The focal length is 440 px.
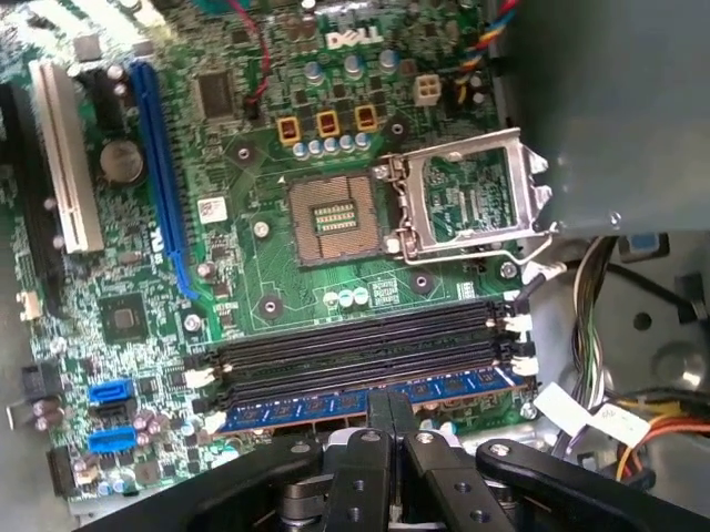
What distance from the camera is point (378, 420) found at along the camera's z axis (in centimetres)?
13.5

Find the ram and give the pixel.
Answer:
(361,400)

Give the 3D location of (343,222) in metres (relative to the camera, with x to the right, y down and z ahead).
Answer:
(-0.006, -0.024, 0.214)

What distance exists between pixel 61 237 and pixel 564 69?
227mm

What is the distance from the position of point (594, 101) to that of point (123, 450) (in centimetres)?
25.7

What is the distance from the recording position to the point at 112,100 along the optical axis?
0.20 meters

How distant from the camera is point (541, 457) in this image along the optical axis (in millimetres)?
103

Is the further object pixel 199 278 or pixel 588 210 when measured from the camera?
pixel 199 278

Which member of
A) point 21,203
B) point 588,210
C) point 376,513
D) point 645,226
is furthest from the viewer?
point 21,203

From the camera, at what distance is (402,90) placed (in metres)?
0.21

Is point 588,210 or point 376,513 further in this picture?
point 588,210

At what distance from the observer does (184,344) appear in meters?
0.22

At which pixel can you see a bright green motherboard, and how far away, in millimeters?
(277,288), 216 millimeters

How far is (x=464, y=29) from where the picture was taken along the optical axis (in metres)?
0.21

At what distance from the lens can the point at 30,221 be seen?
20.1 centimetres

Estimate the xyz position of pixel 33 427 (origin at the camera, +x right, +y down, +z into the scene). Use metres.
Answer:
(-0.156, 0.076, 0.210)

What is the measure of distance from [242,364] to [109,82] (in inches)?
5.74

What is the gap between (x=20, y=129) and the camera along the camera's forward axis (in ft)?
0.67
